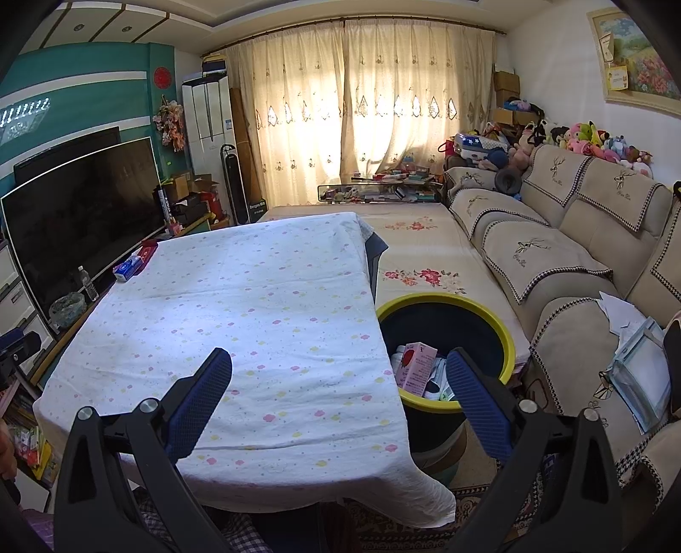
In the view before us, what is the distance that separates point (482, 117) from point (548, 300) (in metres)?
2.439

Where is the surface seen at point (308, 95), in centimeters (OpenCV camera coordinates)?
(-32.5, -201.0, 236.8)

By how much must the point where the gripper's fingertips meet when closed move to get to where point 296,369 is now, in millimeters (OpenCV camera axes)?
(-48, 65, 151)

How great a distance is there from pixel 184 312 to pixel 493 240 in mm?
1390

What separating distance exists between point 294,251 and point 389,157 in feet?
8.461

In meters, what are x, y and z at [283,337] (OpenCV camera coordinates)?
(-0.069, 0.076, 0.322)

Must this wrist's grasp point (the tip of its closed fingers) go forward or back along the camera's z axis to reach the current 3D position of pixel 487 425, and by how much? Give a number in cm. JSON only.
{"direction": "back", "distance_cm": 6.2}

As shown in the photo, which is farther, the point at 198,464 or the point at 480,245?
the point at 480,245

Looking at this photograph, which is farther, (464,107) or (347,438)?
(464,107)

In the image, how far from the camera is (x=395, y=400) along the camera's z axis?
23.7cm

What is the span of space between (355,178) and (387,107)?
903 mm

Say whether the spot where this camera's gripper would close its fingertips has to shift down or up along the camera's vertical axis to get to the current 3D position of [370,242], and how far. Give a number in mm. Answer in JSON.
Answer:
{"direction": "up", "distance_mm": 127}

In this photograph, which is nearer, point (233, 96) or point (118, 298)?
point (118, 298)

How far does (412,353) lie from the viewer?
403mm

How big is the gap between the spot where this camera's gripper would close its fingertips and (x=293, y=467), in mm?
145

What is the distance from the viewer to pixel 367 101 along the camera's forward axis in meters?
2.347

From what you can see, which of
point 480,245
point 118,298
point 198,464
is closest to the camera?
point 198,464

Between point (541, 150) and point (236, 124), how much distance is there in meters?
3.002

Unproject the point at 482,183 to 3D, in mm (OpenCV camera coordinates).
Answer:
(1181, -777, 1801)

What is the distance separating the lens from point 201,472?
169 mm

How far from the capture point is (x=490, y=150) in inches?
71.56

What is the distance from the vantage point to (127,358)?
0.288 metres

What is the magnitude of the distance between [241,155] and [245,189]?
16.35 inches

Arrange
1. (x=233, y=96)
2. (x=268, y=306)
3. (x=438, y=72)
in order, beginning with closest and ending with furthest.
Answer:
(x=268, y=306) → (x=438, y=72) → (x=233, y=96)

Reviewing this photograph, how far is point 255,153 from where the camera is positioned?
8.942 ft

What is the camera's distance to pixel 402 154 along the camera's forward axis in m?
2.616

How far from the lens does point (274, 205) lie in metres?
3.053
